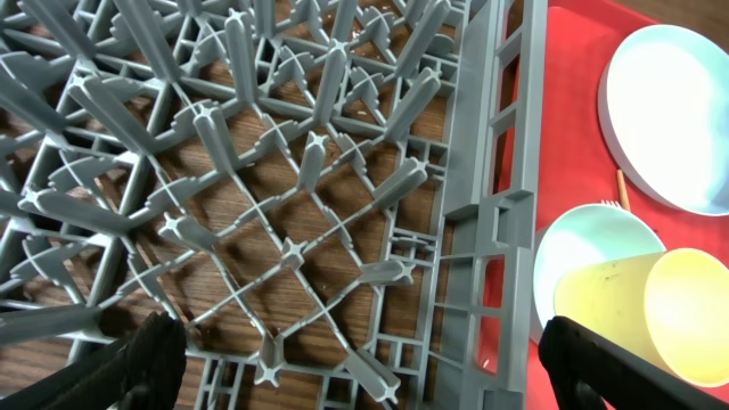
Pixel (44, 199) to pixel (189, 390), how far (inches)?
The Euclidean distance from pixel (44, 199) to pixel (189, 390) measures 5.5 in.

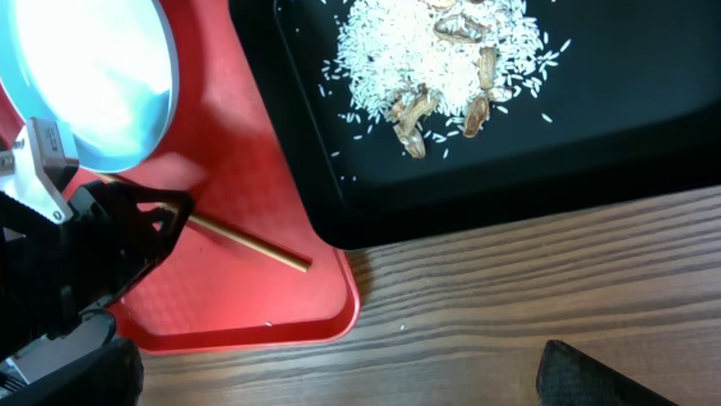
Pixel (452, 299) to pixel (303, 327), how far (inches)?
The Euclidean distance from pixel (452, 299) to pixel (303, 327) measures 5.3 in.

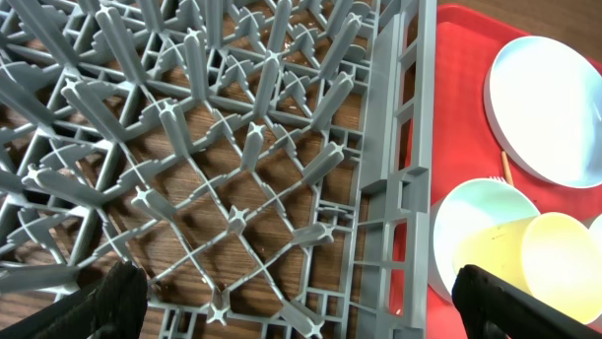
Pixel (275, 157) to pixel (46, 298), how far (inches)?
The Euclidean distance from pixel (275, 157) to pixel (46, 298) measures 7.8 in.

